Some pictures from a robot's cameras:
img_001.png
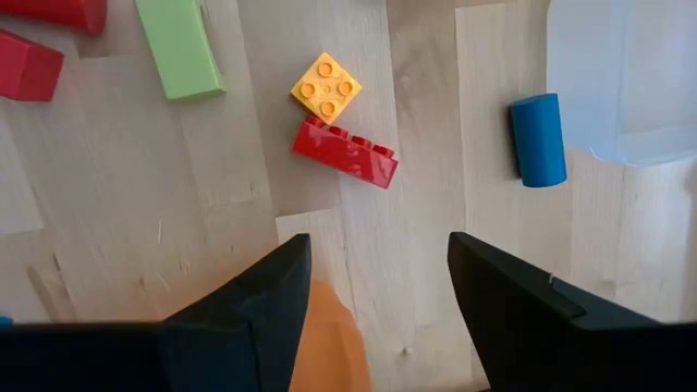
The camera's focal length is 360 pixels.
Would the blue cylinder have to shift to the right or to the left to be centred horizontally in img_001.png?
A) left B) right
A
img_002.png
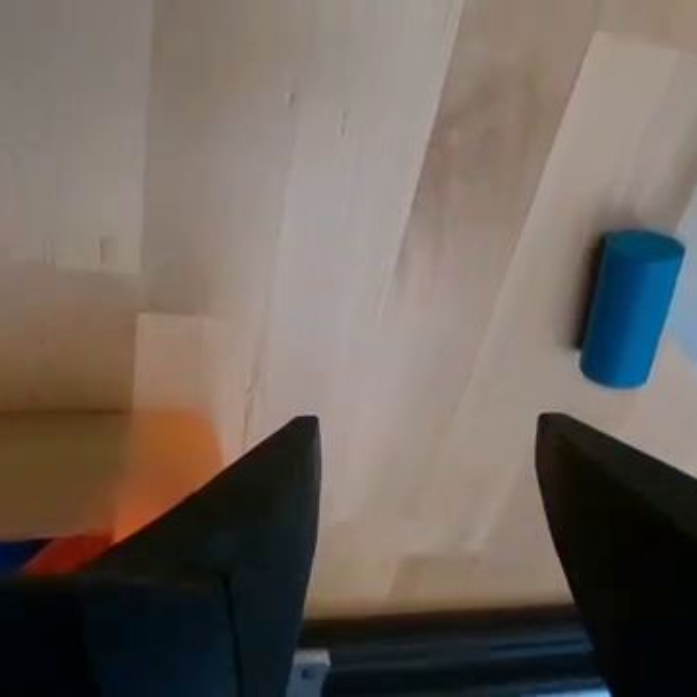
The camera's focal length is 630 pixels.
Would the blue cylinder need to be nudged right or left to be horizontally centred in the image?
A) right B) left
B
